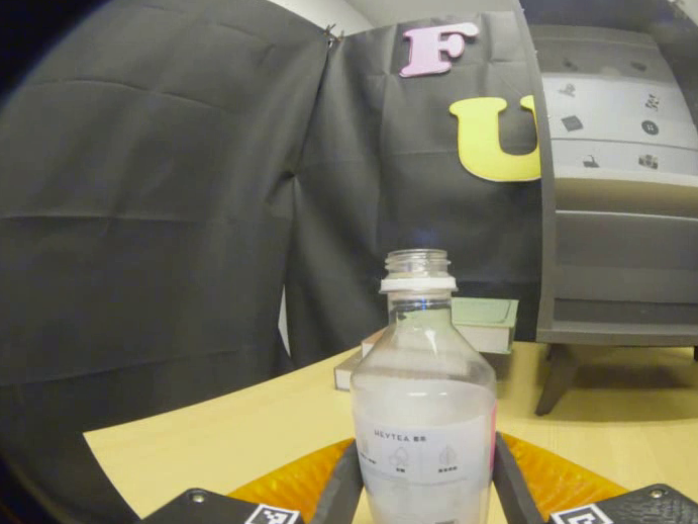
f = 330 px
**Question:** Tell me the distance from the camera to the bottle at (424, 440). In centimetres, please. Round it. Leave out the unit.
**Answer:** 10

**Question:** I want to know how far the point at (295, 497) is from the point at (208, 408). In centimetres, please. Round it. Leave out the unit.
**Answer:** 44

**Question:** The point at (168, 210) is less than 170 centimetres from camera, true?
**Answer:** Yes.

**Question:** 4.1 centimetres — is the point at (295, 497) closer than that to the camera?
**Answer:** No.

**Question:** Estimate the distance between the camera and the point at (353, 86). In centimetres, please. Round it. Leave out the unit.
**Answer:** 106

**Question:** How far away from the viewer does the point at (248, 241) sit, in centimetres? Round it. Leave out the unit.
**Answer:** 99

